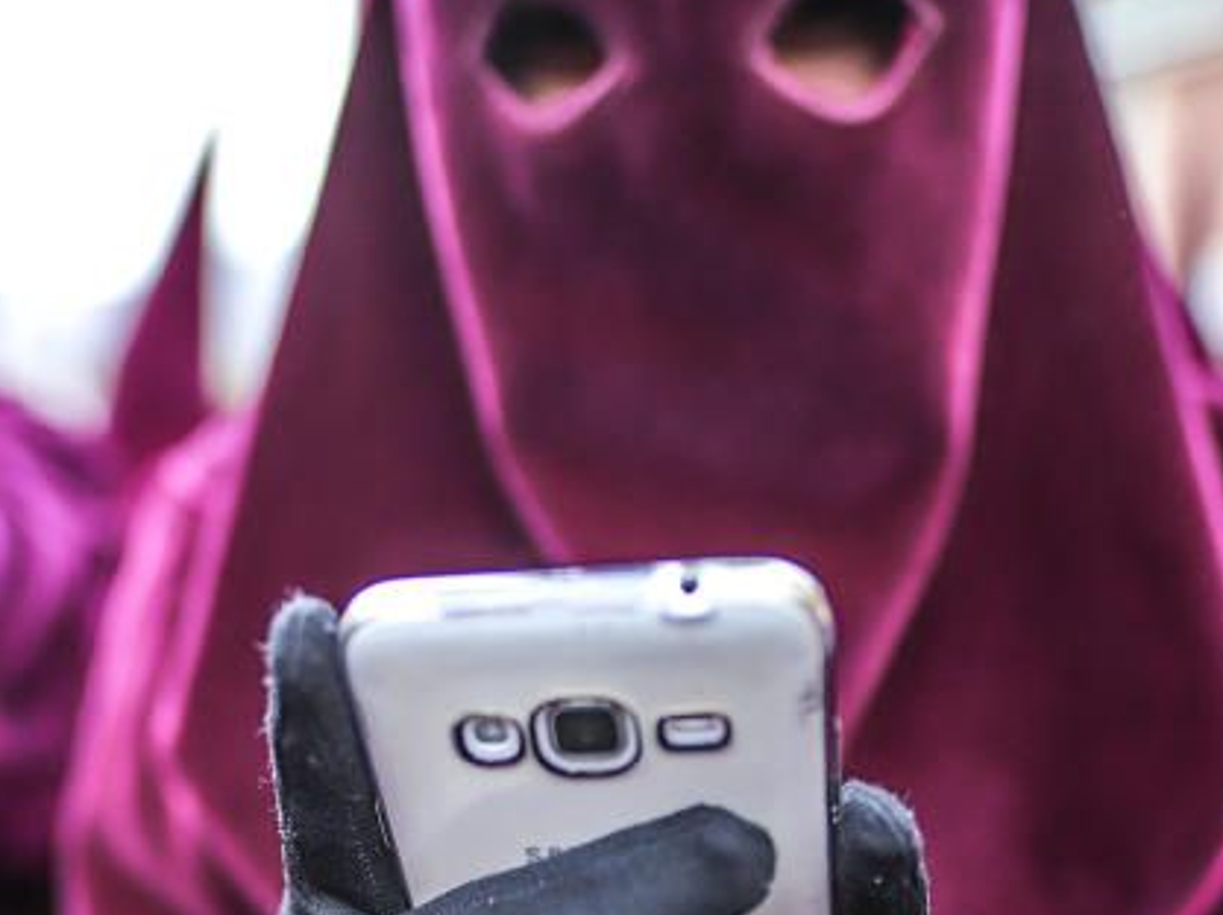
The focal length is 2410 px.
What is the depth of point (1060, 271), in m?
0.481
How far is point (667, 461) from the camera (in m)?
0.474
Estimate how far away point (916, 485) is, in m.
0.473
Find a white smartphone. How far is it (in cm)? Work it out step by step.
Pixel: (599, 717)
Opposite edges: (359, 705), (834, 728)
Span in pixels = sqrt((834 - 359)^2 + (728 - 705)^2) = 476 px
Actual span: about 7.3 cm
Distance = focal length * actual span / span in pixels = 2410 * 7.3 / 476 = 37.0 cm
